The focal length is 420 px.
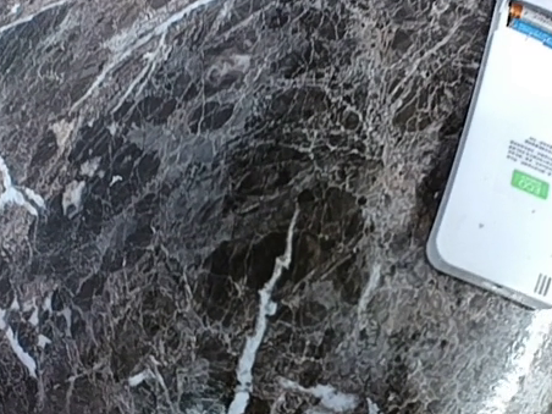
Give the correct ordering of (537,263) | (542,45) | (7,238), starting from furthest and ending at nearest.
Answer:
1. (7,238)
2. (542,45)
3. (537,263)

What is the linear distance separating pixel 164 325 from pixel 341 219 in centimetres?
7.6

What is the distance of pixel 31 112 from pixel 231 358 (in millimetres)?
159

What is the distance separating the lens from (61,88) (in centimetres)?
19.0

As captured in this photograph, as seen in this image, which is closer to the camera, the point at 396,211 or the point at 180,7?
the point at 396,211

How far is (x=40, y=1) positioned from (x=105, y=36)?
0.077 metres

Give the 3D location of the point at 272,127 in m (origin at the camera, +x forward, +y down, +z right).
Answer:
(0.165, -0.031, -0.001)

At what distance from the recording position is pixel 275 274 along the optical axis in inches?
5.83

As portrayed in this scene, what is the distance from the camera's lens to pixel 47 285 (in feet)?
0.527

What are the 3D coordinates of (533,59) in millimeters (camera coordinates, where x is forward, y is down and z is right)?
(141, -62, 103)

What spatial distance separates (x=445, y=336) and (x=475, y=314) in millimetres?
14

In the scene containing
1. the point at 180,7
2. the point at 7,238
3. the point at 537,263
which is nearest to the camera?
the point at 537,263

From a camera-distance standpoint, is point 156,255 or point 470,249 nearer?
point 470,249

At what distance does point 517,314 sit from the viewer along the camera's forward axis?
0.130 m

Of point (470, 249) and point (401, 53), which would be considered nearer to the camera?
point (470, 249)

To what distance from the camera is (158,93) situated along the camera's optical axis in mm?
178

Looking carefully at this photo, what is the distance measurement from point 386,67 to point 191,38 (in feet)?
0.298

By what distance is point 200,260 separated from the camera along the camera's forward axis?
153 millimetres

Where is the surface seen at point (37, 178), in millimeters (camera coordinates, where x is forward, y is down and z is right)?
(177, -15, -113)

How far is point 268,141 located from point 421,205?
6.4 cm

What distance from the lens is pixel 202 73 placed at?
178mm

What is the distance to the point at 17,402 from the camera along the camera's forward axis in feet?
0.485

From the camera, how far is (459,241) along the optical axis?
124 mm
